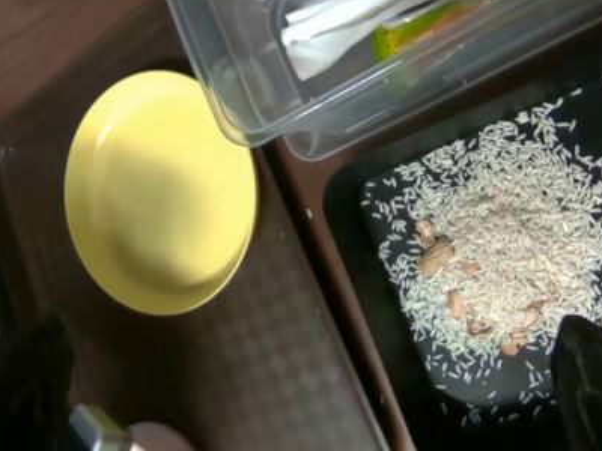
- You're looking through the wrist camera. How would you move to aim straight at the dark brown tray located at (x=231, y=370)?
- To center the dark brown tray located at (x=231, y=370) on the tool axis, the gripper moves 5.7 centimeters left and 21.1 centimeters down.
- Which way should I jog the tool to line it up with the yellow plate located at (x=161, y=179), left or right?
- In this image, the yellow plate located at (x=161, y=179) sits on the gripper's left.
- Given the gripper's current pointing direction, how far ahead of the fingertips is the yellow plate located at (x=161, y=179)?
- The forward distance from the fingertips along the gripper's pointing direction to the yellow plate located at (x=161, y=179) is 27.8 centimeters.
- How far ahead of the fingertips, along the gripper's axis, is the dark brown tray located at (x=231, y=370)?
- In the pointing direction, the distance still to close between the jaws and the dark brown tray located at (x=231, y=370) is 19.9 centimeters.
